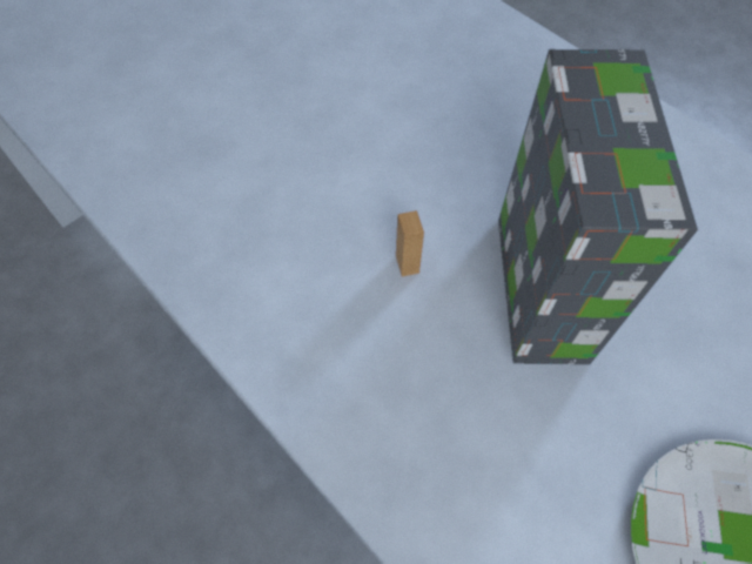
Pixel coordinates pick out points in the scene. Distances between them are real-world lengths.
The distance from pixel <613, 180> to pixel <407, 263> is 238 mm.
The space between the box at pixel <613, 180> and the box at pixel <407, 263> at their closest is 84 mm.
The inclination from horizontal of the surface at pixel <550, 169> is 90 deg.
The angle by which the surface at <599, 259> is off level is 90 deg.
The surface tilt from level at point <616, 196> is 0 deg.
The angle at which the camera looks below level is 60 deg.
